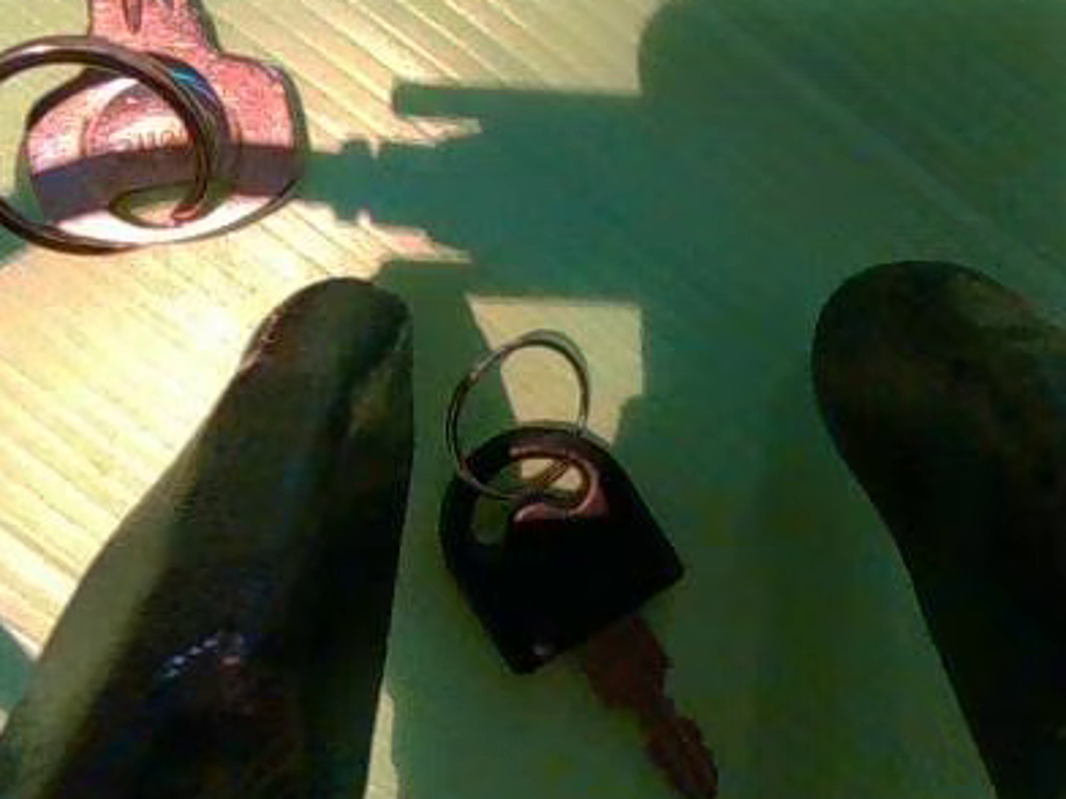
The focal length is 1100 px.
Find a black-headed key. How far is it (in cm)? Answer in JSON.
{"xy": [561, 553], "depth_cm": 10.9}
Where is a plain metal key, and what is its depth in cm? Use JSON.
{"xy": [123, 23], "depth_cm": 11.0}
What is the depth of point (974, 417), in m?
0.076
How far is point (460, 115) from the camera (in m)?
0.115
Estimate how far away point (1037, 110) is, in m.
0.114
